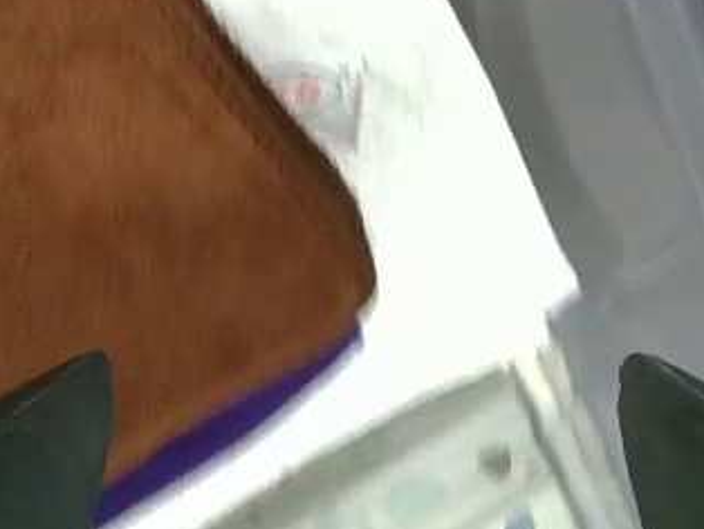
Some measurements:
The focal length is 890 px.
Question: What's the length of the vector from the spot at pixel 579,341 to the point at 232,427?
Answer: 4.9 in.

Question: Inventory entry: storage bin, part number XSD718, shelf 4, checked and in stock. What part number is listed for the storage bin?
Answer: The part number listed is XSD718.

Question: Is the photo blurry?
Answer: Yes, the photo is blurry.

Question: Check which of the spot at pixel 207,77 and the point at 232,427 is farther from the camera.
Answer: The point at 232,427.

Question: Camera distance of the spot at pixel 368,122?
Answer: 8.8 in.

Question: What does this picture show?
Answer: A blurry close view from above shows a brown, fuzzy-looking item with a purple strip along its edge on a white surface, with dark gripper fingers at the lower corners.

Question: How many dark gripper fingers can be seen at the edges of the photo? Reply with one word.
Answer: Two

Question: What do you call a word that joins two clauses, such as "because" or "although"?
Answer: A word that joins clauses is called a conjunction.

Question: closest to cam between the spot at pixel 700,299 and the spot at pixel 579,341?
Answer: The spot at pixel 700,299.

